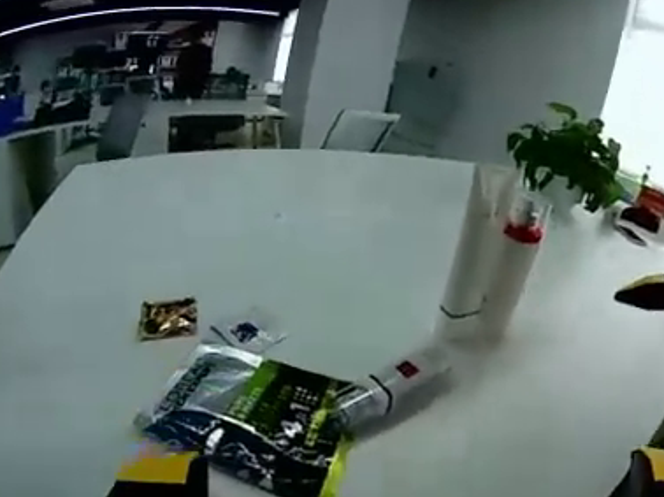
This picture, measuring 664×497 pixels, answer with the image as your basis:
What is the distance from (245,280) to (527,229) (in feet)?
1.071

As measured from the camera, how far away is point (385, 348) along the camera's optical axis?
1.163ft

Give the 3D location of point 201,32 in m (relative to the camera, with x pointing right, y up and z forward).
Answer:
(-2.480, 3.732, 5.417)

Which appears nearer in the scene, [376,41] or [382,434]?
[382,434]

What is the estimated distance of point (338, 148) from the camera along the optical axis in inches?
56.27

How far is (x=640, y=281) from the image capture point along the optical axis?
22.2 centimetres

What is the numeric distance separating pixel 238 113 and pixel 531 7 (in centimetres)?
247.7

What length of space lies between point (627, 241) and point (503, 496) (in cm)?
105.2

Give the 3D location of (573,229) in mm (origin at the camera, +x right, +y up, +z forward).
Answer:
(652, 68, 862)

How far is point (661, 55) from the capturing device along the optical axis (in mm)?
1489

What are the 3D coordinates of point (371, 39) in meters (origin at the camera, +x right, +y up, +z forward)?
(0.233, 1.746, 2.745)

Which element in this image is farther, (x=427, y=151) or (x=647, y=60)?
(x=427, y=151)

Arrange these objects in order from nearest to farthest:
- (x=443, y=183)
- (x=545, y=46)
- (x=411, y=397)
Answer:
1. (x=411, y=397)
2. (x=443, y=183)
3. (x=545, y=46)

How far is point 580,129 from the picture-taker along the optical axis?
0.900 metres

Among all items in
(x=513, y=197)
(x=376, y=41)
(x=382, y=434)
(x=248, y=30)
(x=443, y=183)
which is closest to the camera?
(x=382, y=434)

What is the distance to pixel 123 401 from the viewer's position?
0.257 metres

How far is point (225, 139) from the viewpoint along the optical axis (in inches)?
138.09

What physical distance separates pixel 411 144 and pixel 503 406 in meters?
3.718

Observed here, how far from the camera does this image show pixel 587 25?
6.305ft

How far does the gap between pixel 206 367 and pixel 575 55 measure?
3002 mm

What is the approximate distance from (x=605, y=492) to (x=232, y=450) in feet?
0.964

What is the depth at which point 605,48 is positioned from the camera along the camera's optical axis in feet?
6.042

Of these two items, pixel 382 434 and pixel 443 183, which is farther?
pixel 443 183
